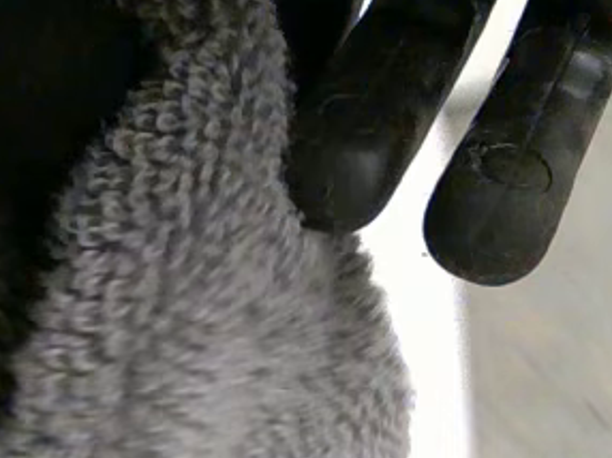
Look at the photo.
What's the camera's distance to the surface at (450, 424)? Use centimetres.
Depth: 63.9 centimetres.
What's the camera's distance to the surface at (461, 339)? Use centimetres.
Depth: 73.6 centimetres.
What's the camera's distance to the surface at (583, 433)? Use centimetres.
Depth: 66.2 centimetres.
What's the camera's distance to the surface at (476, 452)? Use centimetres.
Depth: 68.3 centimetres.
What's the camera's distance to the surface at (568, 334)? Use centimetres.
Depth: 71.1 centimetres.
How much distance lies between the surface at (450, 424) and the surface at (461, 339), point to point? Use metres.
My estimate is 0.113 metres.
